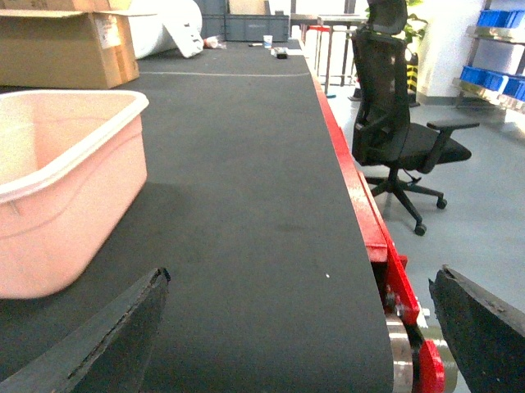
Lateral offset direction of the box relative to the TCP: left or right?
left
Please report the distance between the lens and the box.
299 mm
